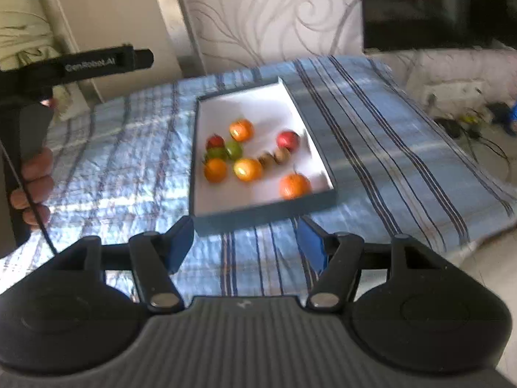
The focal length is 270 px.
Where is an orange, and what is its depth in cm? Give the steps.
Pixel: (215, 168)
Edges: (203, 170), (227, 170)
Size in pixels = 227 - 203 = 24 px
Actual size ≈ 3.3 cm
Distance from the camera = focal length × actual size / size in pixels = 270 × 3.3 / 24 = 37.1 cm
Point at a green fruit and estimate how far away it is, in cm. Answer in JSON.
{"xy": [234, 148], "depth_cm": 40.5}
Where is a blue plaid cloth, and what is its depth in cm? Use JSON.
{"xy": [122, 168], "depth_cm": 46.9}
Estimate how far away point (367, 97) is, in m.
0.475
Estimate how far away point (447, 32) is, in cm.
59.1
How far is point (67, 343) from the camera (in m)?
0.035
